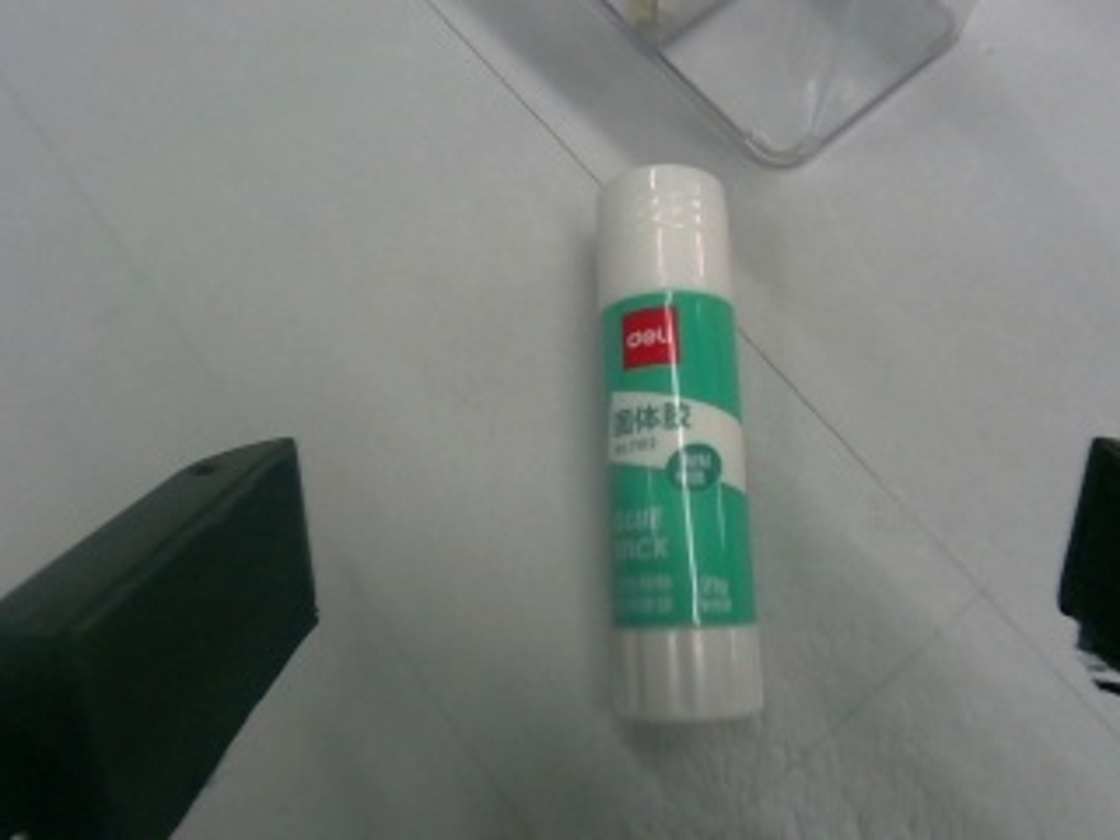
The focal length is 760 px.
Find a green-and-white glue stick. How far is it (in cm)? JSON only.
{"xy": [684, 677], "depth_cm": 12.8}
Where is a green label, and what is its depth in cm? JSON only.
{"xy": [680, 509], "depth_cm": 12.8}
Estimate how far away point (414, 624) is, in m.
0.146
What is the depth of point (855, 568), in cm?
14.4
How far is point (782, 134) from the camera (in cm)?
16.8
